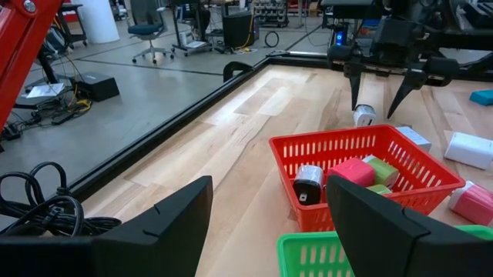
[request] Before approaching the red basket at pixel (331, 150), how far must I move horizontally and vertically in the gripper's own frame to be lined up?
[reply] right: 9.0 cm, then down: 5.9 cm
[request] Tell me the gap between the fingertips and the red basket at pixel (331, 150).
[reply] 21.4 cm
